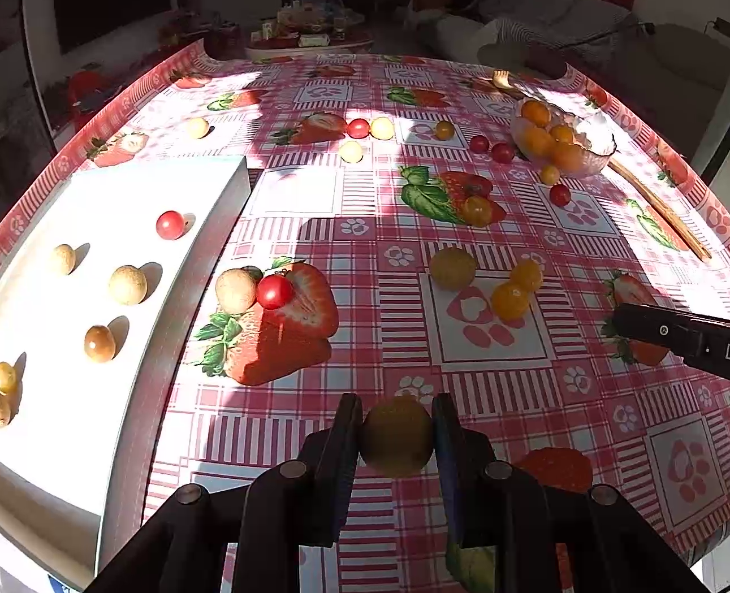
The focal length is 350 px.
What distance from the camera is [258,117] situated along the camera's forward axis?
363 millimetres

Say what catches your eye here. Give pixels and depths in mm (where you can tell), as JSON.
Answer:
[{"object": "dull yellow-brown round fruit", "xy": [397, 435], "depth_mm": 100}, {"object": "strawberry-print tablecloth", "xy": [371, 245], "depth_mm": 229}, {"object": "long wooden utensil", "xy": [660, 211], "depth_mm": 290}, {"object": "red cherry tomato", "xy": [171, 225], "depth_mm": 214}, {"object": "glass bowl", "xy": [597, 154]}, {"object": "white tray", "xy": [15, 471]}]

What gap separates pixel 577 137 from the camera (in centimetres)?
34.0

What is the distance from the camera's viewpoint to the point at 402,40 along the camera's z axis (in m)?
2.610

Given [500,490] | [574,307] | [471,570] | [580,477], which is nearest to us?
[500,490]

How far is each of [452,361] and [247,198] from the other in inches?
7.83

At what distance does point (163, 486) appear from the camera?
0.421 ft

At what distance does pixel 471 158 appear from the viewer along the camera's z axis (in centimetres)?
31.3

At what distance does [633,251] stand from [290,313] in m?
0.290

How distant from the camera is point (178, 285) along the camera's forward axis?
0.548 ft

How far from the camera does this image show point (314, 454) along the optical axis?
83 mm

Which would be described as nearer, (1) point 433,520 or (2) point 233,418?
(1) point 433,520

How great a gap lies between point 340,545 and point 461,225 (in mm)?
217

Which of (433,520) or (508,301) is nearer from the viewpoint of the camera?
(433,520)

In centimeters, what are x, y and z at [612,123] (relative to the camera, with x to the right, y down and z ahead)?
(40.7, -30.3, 42.7)

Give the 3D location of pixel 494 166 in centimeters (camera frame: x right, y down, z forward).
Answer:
(12.3, -12.9, 30.7)

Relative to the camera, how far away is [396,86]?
1.455ft

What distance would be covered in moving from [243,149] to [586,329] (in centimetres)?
33.5
